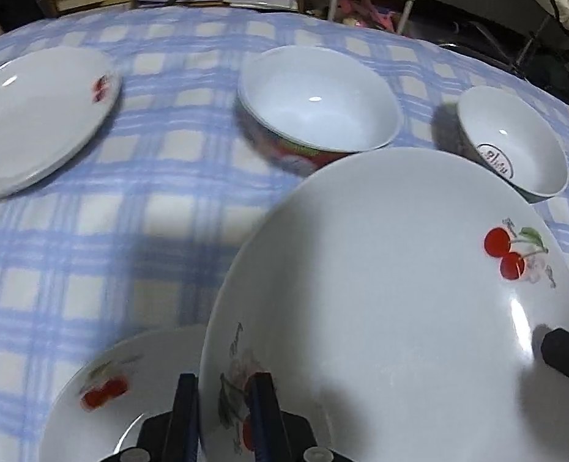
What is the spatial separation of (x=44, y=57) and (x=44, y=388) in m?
0.307

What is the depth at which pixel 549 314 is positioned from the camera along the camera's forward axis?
0.156 meters

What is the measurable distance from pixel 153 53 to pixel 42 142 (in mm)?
134

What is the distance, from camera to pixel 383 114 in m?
0.268

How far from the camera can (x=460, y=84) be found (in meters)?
0.363

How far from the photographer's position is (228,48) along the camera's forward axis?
325 mm

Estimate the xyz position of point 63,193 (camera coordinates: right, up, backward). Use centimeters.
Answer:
(-15.7, 3.2, -24.0)

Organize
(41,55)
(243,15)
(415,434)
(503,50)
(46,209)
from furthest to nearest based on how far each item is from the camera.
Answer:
(503,50) → (243,15) → (41,55) → (46,209) → (415,434)

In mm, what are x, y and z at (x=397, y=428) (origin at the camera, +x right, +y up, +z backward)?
(53, -84, -145)

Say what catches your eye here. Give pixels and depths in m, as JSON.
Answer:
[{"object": "raised cherry plate", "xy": [392, 332], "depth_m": 0.157}, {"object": "blue-checked tablecloth", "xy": [0, 270], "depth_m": 0.209}]

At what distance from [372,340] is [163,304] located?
0.130 metres

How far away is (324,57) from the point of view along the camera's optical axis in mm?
276

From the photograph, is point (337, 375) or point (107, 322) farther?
point (107, 322)

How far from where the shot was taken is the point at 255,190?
0.262 m

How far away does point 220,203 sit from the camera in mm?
251

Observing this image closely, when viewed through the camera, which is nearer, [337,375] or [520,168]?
[337,375]

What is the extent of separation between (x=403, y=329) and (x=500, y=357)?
2.34 inches

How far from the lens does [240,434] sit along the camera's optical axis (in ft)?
0.372
